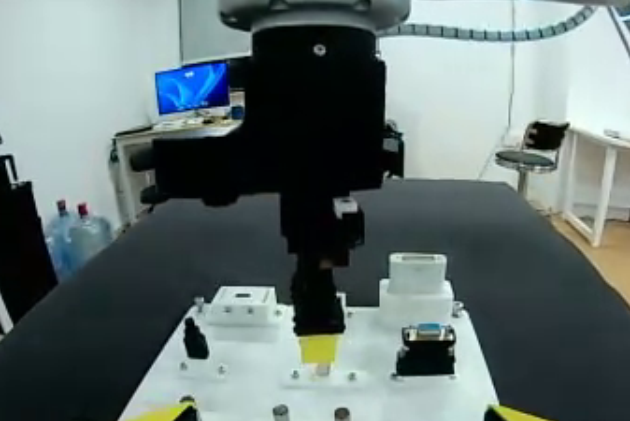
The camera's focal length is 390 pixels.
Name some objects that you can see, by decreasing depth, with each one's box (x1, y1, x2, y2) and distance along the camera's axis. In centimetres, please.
computer monitor: [155, 62, 230, 116]; 264.9 cm
white desk: [110, 118, 239, 232]; 250.3 cm
white socket block: [206, 286, 279, 326]; 32.2 cm
white socket block: [389, 253, 447, 296]; 30.5 cm

